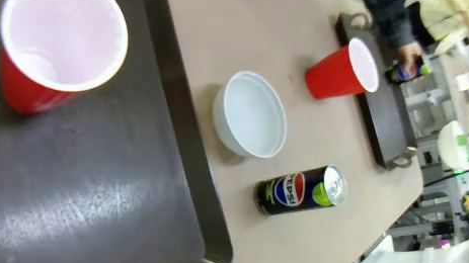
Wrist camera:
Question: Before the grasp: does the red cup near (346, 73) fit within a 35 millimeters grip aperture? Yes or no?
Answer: no

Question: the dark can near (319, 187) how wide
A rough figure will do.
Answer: Around 47 millimeters across.

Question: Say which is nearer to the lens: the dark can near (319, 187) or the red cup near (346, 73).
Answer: I'd say the dark can.

